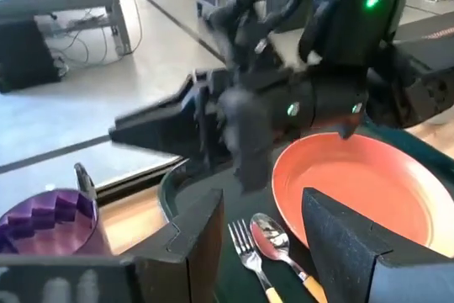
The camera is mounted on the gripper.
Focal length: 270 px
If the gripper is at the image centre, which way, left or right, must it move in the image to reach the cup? left
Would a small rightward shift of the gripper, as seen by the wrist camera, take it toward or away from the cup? away from
